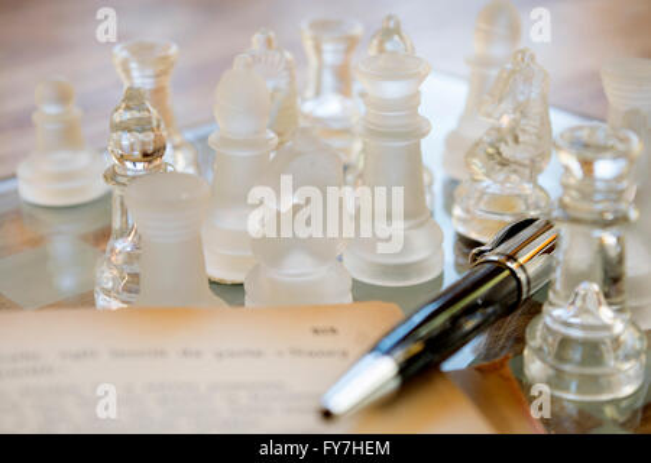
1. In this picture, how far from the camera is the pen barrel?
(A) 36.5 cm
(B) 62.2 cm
(A)
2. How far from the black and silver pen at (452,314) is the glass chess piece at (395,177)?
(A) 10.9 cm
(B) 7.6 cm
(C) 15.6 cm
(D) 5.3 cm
(B)
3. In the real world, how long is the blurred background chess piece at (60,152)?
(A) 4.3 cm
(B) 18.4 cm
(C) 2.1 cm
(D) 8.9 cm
(A)
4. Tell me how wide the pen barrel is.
1.3 cm
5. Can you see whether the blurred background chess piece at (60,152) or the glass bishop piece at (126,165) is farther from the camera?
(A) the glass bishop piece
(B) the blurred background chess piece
(B)
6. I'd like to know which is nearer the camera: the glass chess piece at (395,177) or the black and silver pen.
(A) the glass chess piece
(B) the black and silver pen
(B)
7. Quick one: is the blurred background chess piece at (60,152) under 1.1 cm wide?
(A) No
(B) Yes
(A)
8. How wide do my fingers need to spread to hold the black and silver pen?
1.3 cm
